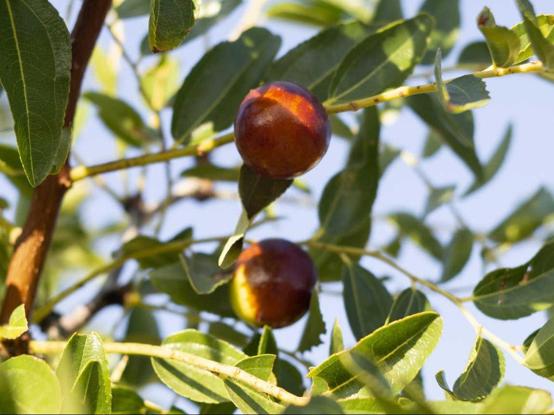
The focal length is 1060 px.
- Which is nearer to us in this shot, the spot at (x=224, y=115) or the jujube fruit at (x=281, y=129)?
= jujube fruit at (x=281, y=129)
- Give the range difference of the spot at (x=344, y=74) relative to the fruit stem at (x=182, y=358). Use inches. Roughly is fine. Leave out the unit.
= 2
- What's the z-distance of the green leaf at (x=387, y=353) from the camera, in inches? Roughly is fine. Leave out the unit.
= 10
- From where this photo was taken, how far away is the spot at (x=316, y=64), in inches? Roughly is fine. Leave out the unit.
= 14
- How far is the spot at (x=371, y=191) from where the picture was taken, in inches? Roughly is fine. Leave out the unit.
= 15
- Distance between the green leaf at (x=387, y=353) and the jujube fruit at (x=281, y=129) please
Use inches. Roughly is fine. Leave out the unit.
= 3
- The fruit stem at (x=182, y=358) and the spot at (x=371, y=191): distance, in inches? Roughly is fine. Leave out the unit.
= 5
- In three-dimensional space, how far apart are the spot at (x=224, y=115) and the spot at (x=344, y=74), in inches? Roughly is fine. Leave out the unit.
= 2
